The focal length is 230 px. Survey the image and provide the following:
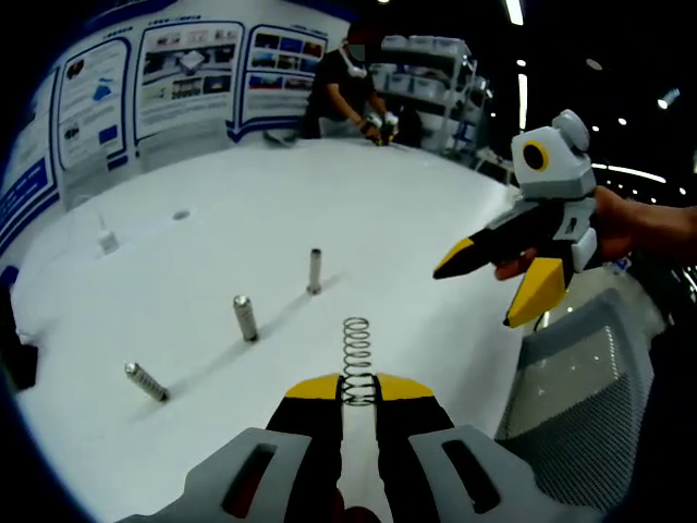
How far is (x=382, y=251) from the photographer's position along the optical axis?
36.5 cm

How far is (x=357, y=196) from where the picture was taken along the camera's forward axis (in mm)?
529

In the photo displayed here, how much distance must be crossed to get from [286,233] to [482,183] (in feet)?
3.737

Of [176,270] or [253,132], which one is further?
[253,132]

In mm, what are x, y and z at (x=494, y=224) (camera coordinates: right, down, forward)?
(135, -40, 186)

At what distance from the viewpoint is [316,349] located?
21.4 cm

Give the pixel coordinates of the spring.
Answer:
[356,352]

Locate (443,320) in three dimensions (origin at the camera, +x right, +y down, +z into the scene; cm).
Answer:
(11.4, 6.7, 26.6)

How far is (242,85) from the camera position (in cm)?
144.0

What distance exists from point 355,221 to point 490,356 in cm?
32.1

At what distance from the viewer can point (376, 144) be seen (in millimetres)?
1290

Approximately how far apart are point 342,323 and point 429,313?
0.111 m

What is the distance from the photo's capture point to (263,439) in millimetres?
52

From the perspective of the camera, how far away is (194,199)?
0.425 metres

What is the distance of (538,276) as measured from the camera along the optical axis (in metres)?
0.103

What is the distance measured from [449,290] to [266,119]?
240.1 cm

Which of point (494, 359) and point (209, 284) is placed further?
point (209, 284)

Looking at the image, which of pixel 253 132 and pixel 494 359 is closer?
pixel 494 359
